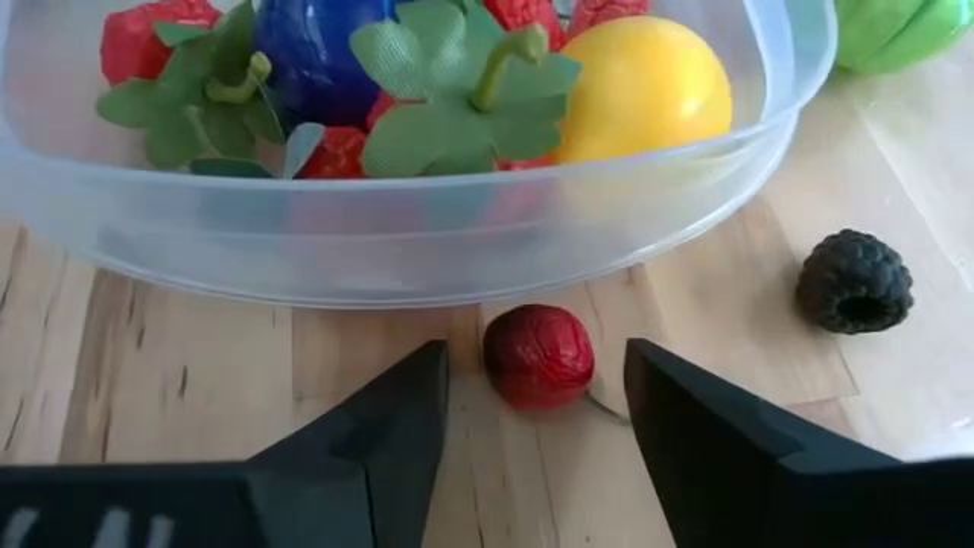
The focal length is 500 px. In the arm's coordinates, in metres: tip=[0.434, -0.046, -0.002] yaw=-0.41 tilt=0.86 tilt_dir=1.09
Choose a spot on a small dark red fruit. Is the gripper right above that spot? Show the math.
Small dark red fruit: pixel (539, 355)
Going straight down, the gripper lands at: (543, 361)
Gap right in the picture ≈ -0.003 m
Gap up in the picture ≈ -0.003 m
Picture right, in the arm's axes = (cos(yaw), sin(yaw)) = (cos(-0.41), sin(-0.41)) = (0.917, -0.399)
Picture up, in the arm's axes = (-sin(yaw), cos(yaw)) = (0.399, 0.917)
Move = gap right × picture right + gap up × picture up = -0.003 × (0.917, -0.399) + (-0.003) × (0.399, 0.917) = (-0.004, -0.002) m
Goal = tip + move = (0.434, -0.046) + (-0.004, -0.002) = (0.430, -0.048) m
Distance to move = √((-0.004)² + (-0.002)²) = 0.004 m
Lined up (within 0.02 m)? 0.004 < 0.02, so yes
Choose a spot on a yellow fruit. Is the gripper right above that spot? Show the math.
Yellow fruit: pixel (642, 87)
Going straight down, the gripper lands at: (543, 361)
Gap right in the picture ≈ 0.013 m
Gap up in the picture ≈ 0.040 m
Picture right, in the arm's axes = (cos(yaw), sin(yaw)) = (cos(-0.41), sin(-0.41)) = (0.917, -0.399)
Picture up, in the arm's axes = (-sin(yaw), cos(yaw)) = (0.399, 0.917)
Move = gap right × picture right + gap up × picture up = 0.013 × (0.917, -0.399) + 0.040 × (0.399, 0.917) = (0.028, 0.031) m
Goal = tip + move = (0.434, -0.046) + (0.028, 0.031) = (0.462, -0.015) m
Distance to move = √(0.028² + 0.031²) = 0.042 m
Lined up (within 0.02 m)? 0.042 ≥ 0.02, so no
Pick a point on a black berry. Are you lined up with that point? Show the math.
Black berry: pixel (856, 280)
Going straight down, the gripper lands at: (543, 361)
Gap right in the picture ≈ 0.072 m
Gap up in the picture ≈ 0.018 m
Picture right, in the arm's axes = (cos(yaw), sin(yaw)) = (cos(-0.41), sin(-0.41)) = (0.917, -0.399)
Picture up, in the arm's axes = (-sin(yaw), cos(yaw)) = (0.399, 0.917)
Move = gap right × picture right + gap up × picture up = 0.072 × (0.917, -0.399) + 0.018 × (0.399, 0.917) = (0.073, -0.012) m
Goal = tip + move = (0.434, -0.046) + (0.073, -0.012) = (0.507, -0.058) m
Distance to move = √(0.073² + (-0.012)²) = 0.074 m
Lined up (within 0.02 m)? 0.074 ≥ 0.02, so no
